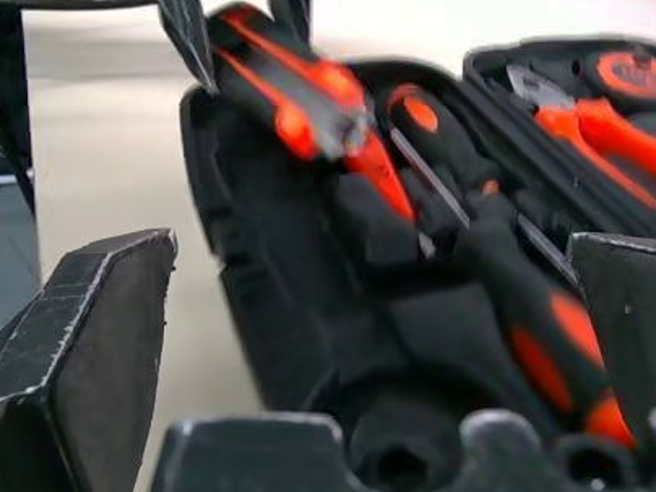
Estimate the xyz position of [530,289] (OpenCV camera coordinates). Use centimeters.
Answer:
(6.9, 1.5, 21.6)

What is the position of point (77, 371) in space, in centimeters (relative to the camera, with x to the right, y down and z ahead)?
(-2.5, 1.3, 6.5)

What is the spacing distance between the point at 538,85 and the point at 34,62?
0.961ft

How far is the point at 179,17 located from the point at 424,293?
14.8cm

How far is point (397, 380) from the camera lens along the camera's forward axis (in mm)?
197

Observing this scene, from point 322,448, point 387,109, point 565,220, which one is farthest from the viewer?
point 387,109

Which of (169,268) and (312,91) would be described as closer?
(169,268)

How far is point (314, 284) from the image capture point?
227mm

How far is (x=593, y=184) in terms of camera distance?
0.260 m

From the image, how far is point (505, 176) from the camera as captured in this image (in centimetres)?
27.5

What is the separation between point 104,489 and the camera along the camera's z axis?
2.71 inches

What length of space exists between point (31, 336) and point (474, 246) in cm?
19.2

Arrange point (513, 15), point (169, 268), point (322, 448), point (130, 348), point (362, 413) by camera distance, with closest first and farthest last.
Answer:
point (322, 448), point (130, 348), point (169, 268), point (362, 413), point (513, 15)

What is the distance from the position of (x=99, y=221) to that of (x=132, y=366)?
205 mm

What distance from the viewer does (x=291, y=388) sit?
18.8cm

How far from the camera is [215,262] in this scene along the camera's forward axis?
0.829ft

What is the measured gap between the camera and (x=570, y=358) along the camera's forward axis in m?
0.192

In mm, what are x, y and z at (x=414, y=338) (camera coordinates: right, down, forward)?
(27, 29, 201)

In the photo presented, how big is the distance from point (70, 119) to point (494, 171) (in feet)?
0.715

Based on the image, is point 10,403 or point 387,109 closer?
point 10,403

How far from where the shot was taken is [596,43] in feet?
1.225

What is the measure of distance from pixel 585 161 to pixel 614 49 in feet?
0.475

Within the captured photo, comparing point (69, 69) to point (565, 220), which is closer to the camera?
point (565, 220)
